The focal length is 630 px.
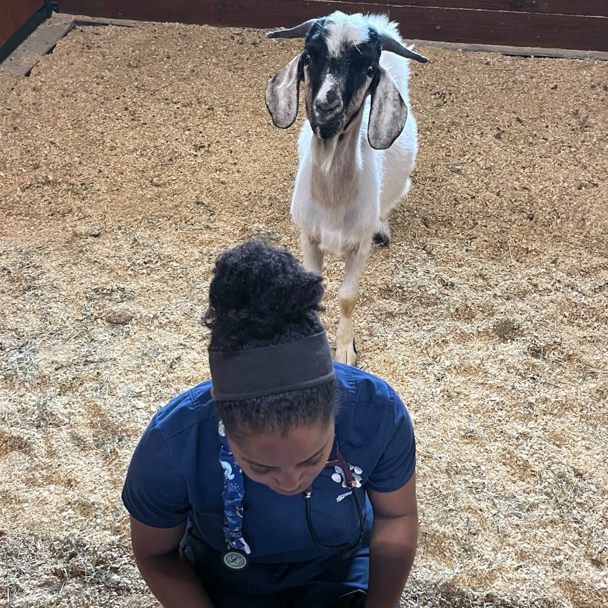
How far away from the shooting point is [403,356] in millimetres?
2838

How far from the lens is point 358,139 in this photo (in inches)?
97.8

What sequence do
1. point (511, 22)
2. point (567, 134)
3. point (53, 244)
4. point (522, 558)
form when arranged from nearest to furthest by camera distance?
1. point (522, 558)
2. point (53, 244)
3. point (567, 134)
4. point (511, 22)

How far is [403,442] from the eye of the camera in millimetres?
1408

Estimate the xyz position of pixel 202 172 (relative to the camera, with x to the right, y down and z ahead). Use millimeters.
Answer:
(-633, -823, 3943)

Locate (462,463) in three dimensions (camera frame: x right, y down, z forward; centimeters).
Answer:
(60, 60, 237)

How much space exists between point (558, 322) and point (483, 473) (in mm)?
1012

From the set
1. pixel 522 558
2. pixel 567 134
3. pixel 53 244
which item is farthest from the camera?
pixel 567 134

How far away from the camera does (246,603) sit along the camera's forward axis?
1528 mm

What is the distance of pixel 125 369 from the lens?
107 inches

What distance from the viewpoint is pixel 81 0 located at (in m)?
5.40

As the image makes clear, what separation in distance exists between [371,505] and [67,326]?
6.17 ft

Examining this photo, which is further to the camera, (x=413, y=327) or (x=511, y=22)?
(x=511, y=22)

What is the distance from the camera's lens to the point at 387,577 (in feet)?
4.91

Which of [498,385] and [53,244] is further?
[53,244]

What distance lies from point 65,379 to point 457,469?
1648 mm

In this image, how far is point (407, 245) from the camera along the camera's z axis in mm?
3492

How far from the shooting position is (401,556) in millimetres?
1506

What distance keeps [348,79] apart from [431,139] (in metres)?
2.13

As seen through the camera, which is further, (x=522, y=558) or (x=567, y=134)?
(x=567, y=134)

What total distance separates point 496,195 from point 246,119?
1780 millimetres

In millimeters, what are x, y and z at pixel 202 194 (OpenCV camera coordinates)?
(-607, -657, 3779)

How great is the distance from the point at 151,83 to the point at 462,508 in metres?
3.81
